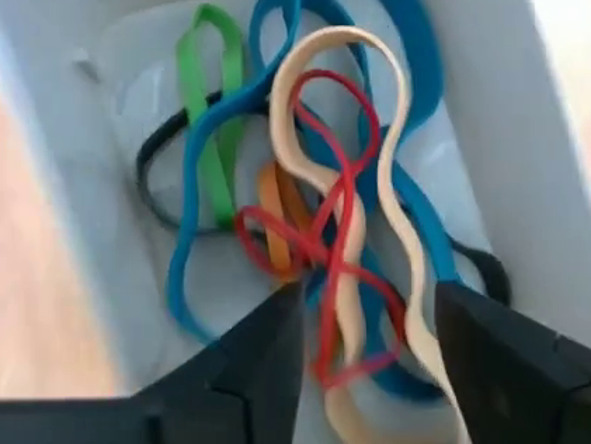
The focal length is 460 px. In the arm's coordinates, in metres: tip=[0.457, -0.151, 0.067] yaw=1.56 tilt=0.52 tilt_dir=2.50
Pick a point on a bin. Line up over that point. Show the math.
Bin: pixel (83, 18)
Where the gripper would land: (333, 286)
Error right in the picture: about -0.074 m
Error up in the picture: about 0.086 m
Picture right, in the arm's axes = (cos(yaw), sin(yaw)) = (cos(1.56), sin(1.56)) = (0.011, 1.000)
Picture up, in the arm's axes = (-sin(yaw), cos(yaw)) = (-1.000, 0.011)
Move = error right * picture right + error up * picture up = -0.074 * (0.011, 1.000) + 0.086 * (-1.000, 0.011) = (-0.087, -0.073) m
Goal = tip + move = (0.457, -0.151) + (-0.087, -0.073) = (0.370, -0.224) m
Length of the move = sqrt((-0.087)^2 + (-0.073)^2) = 0.114 m
Lined up before the move (within 0.02 m)? 0.114 >= 0.02, so no
